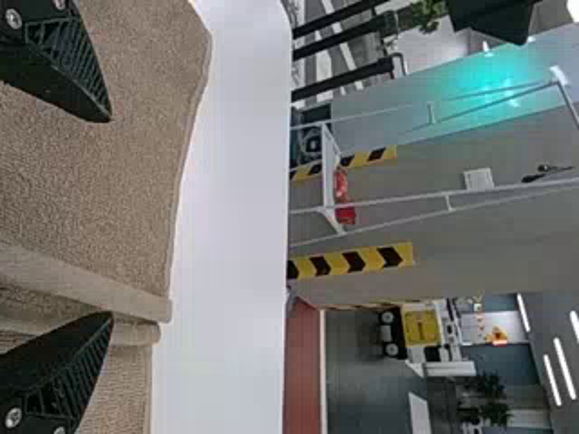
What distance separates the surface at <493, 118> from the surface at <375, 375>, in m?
3.235 m
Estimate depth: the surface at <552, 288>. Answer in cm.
235.0 cm
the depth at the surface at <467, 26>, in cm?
178.1 cm
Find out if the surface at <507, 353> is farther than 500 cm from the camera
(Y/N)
Y
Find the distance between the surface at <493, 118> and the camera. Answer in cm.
215.0 cm
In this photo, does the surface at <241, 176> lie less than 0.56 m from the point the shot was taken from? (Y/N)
Y
